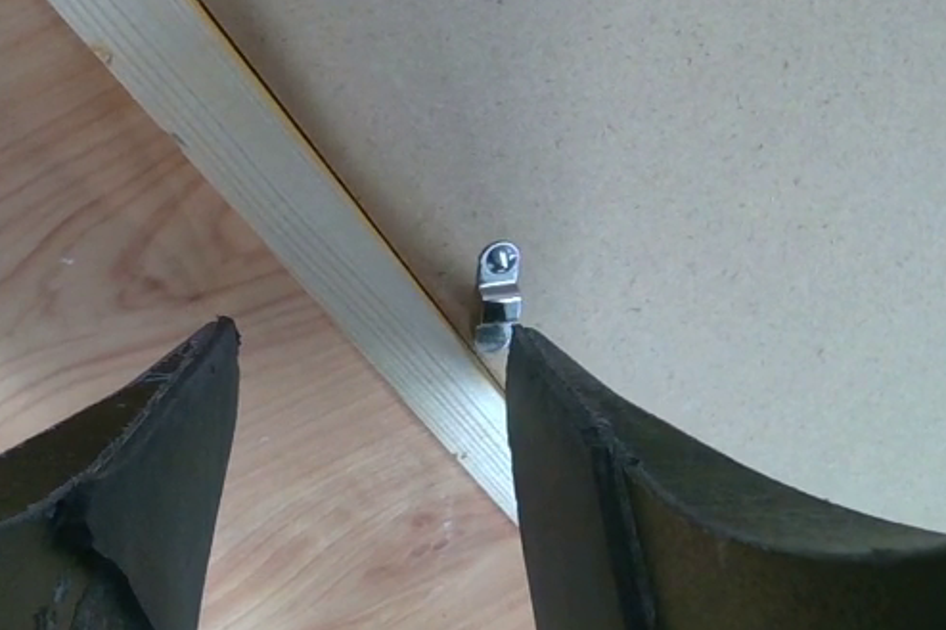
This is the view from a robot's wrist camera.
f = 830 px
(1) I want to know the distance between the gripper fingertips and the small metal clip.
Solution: 0.03 m.
